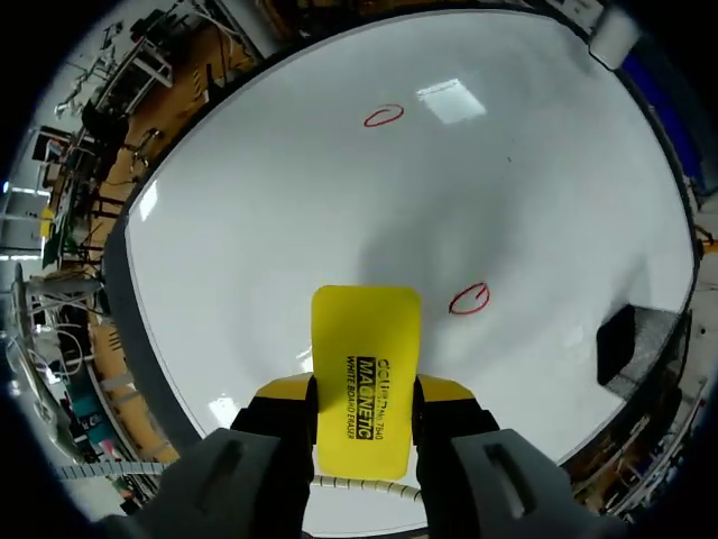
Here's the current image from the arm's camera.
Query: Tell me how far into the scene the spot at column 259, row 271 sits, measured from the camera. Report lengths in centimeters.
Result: 18.1 cm
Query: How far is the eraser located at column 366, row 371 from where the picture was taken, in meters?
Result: 0.091 m
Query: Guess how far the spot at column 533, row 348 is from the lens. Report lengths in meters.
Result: 0.149 m
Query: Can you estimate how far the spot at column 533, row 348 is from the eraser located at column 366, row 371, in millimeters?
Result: 149 mm
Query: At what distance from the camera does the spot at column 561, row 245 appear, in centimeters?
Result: 14.4 cm
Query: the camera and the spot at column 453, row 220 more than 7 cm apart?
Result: yep
